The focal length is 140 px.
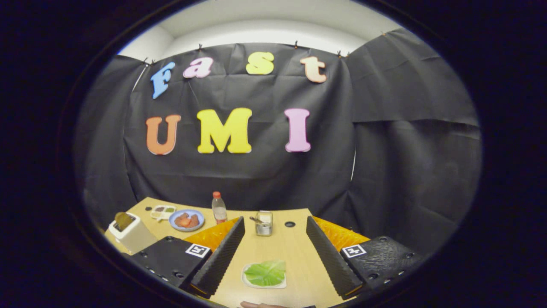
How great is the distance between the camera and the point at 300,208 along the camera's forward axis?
0.93m

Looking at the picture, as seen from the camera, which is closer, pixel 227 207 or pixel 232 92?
pixel 232 92

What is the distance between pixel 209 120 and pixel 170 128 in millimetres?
308

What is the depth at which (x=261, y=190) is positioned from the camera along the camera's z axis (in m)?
0.87

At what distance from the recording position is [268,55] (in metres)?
0.76

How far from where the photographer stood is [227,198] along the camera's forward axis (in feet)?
2.73

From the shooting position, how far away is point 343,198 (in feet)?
2.92

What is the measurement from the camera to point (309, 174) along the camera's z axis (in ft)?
2.94

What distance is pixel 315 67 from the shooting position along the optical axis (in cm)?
80.3

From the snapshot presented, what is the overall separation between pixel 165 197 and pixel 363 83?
5.565ft

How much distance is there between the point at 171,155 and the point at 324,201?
1.15 m

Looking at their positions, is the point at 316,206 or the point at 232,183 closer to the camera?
the point at 232,183

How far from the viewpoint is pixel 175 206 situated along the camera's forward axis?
0.63 meters

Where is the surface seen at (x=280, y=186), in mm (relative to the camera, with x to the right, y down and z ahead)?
(16, 224, 888)

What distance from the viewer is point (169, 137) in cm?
71.5

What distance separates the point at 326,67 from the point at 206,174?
49.70 inches

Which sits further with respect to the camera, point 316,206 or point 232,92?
point 316,206

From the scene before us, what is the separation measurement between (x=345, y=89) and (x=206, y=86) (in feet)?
3.27

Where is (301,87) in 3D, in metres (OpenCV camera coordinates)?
(0.163, -0.541, 0.820)

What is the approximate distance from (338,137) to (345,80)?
21.19 inches

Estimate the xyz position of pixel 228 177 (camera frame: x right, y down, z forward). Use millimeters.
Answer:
(-308, 150, 824)
